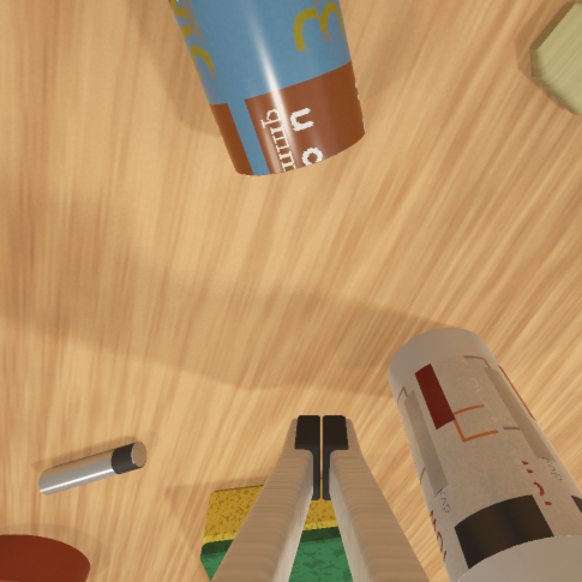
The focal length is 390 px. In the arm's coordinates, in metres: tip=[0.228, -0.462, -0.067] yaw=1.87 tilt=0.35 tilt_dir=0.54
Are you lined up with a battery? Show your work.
Battery: at (93, 468)
Where the gripper would land: (315, 380)
Offset right in the picture ≈ -0.093 m
Offset up in the picture ≈ -0.033 m
Picture right, in the arm's axes = (cos(yaw), sin(yaw)) = (cos(1.87), sin(1.87)) = (-0.295, 0.956)
Picture up, in the arm's axes = (-sin(yaw), cos(yaw)) = (-0.956, -0.295)
Move = offset right · picture right + offset up · picture up = -0.093 · (-0.295, 0.956) + (-0.033) · (-0.956, -0.295) = (0.059, -0.079) m
New position = tip + move = (0.228, -0.462) + (0.059, -0.079) = (0.287, -0.541) m
Distance to move = √(0.059² + (-0.079)²) = 0.099 m
Lined up (within 0.02 m)? 0.099 ≥ 0.02, so no
